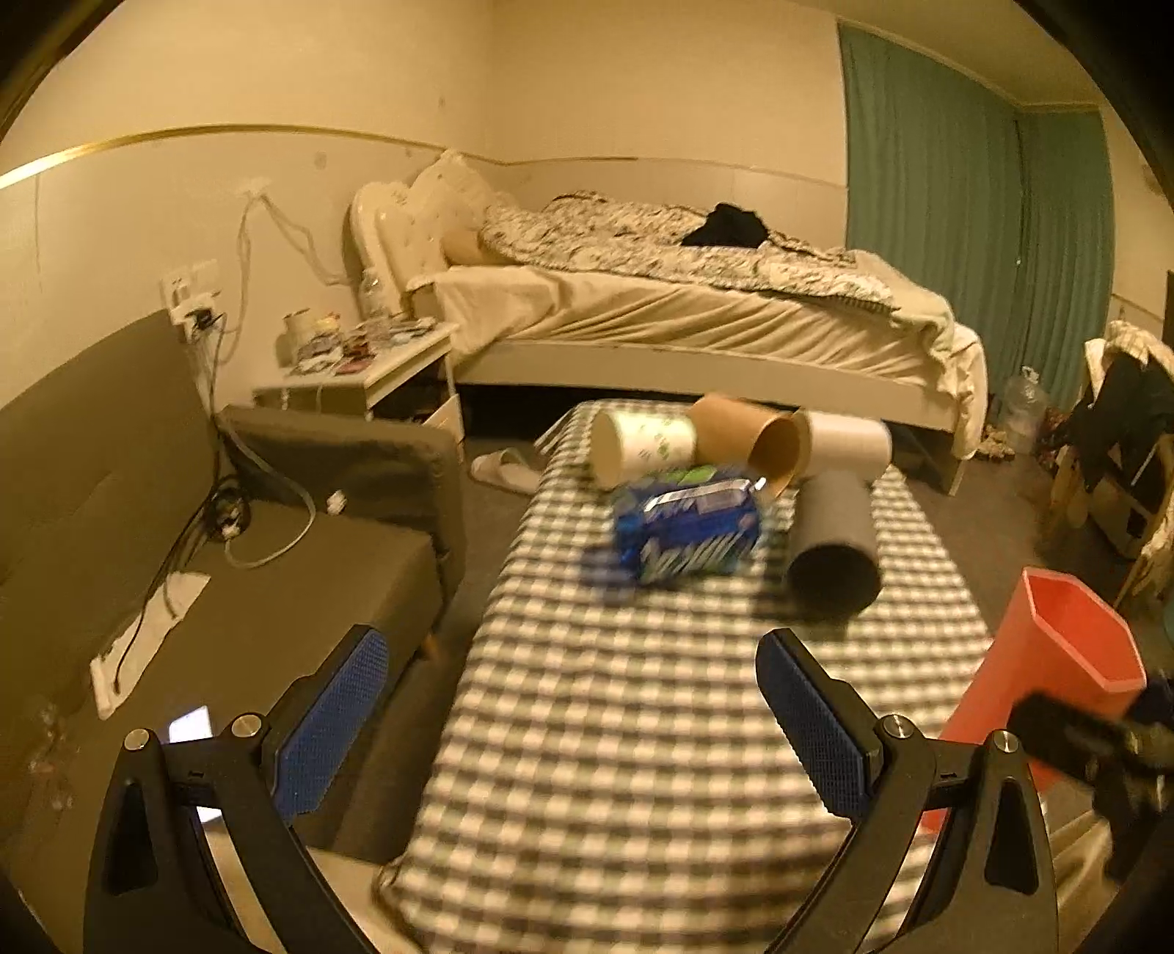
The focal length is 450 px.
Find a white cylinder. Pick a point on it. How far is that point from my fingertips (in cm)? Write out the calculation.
Where the fingertips would meet: pixel (569, 621), depth ≈ 13.1 cm
White cylinder: pixel (629, 445), depth ≈ 37.0 cm
Ahead = object depth - fingertip depth = 37.0 - 13.1 = 23.9 cm
Right of the fingertips ≈ 4.9 cm
Down from the fingertips ≈ -8.2 cm
Total distance = √(ahead² + right² + down²) = √(23.9² + 4.9² + (-8.2)²) = 25.7 cm
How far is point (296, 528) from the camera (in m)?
0.691
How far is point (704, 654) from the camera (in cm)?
26.3
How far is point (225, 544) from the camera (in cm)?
65.1
